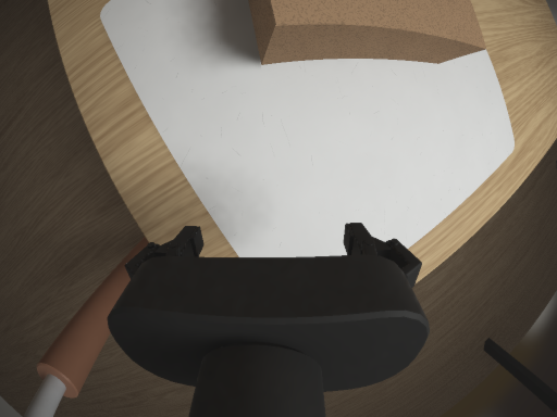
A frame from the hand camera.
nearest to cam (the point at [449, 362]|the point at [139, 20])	point at [139, 20]
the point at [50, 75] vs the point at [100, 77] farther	point at [50, 75]
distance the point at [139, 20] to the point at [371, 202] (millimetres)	324
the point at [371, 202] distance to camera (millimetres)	267
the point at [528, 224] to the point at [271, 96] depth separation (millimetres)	1383
